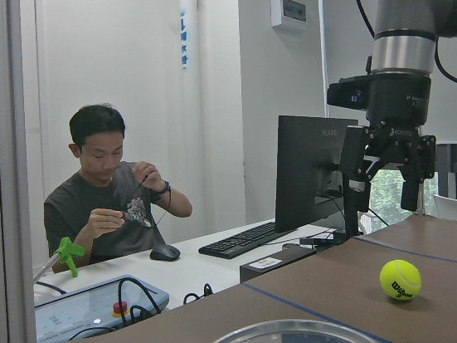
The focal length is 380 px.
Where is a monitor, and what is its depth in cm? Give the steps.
Position in the image: (310, 141)
Edges: (314, 221), (317, 117)
Size in pixels = sqrt((317 - 314)**2 + (221 - 117)**2) = 104 px
Real size ~ 31.8 cm
Depth = focal length * real size / size in pixels = 380 * 31.8 / 104 = 116.2 cm
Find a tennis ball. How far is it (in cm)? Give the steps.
Position in the image: (401, 281)
Edges: (380, 279), (420, 279)
Size in pixels = 420 - 380 = 40 px
Real size ~ 6.7 cm
Depth = focal length * real size / size in pixels = 380 * 6.7 / 40 = 63.6 cm
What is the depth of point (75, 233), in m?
1.352
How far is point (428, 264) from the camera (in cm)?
84.0
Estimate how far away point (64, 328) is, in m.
0.758
